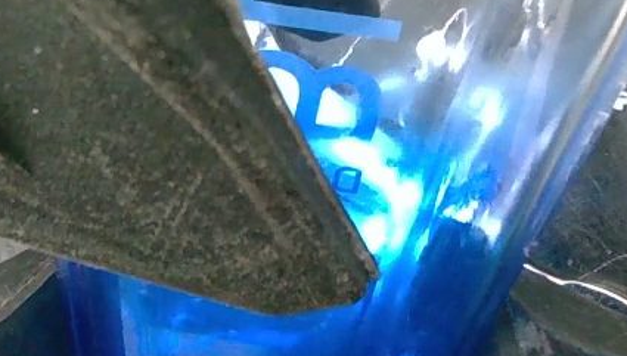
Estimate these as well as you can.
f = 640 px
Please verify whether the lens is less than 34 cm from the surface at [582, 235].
yes
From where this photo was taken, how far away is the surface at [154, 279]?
6.6 cm
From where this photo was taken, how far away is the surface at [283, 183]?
5.6 cm
